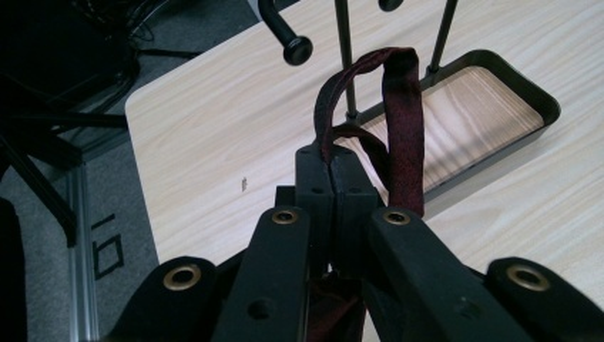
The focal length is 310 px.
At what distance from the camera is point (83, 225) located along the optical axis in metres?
1.11

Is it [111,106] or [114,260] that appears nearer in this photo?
[114,260]

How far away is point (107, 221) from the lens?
1098 mm

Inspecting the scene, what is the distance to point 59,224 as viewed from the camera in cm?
114.1

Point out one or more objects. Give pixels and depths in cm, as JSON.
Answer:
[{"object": "grey floor", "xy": [107, 250], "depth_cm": 104.8}]

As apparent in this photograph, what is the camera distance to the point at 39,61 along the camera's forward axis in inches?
44.30

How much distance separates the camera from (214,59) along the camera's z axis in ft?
1.38

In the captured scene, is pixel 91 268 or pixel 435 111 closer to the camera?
pixel 435 111

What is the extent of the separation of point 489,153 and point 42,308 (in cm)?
134.7

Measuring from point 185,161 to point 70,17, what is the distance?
1151 millimetres

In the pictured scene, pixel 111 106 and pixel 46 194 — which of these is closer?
pixel 46 194

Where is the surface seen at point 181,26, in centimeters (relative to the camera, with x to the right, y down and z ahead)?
(-56.8, -68.2, 144.7)

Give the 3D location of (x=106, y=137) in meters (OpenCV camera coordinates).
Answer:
(-0.811, -0.140, 1.270)

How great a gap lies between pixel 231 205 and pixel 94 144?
1237mm

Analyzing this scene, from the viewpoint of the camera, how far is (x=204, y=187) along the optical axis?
33.8 centimetres

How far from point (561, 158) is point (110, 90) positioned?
158.6 centimetres

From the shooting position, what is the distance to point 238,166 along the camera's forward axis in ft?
1.11

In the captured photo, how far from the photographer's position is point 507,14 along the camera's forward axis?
0.34 metres
